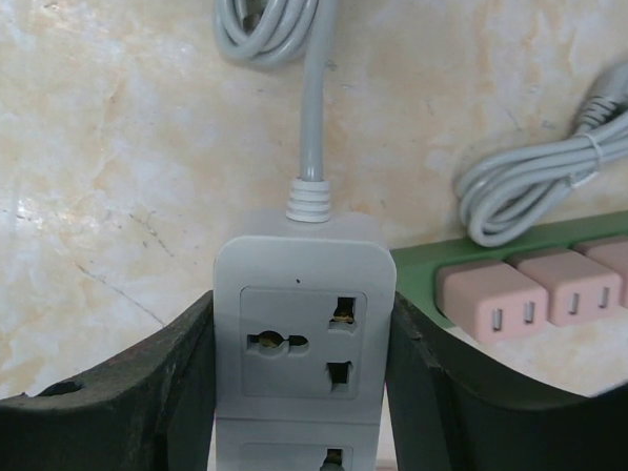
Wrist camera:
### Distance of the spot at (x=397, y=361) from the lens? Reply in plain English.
4.7 in, roughly.

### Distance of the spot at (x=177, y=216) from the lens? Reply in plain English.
9.8 in, roughly.

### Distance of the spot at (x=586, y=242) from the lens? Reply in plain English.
10.7 in, roughly.

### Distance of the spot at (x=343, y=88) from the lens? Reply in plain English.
9.8 in, roughly.

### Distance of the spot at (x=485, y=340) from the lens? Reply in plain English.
8.7 in, roughly.

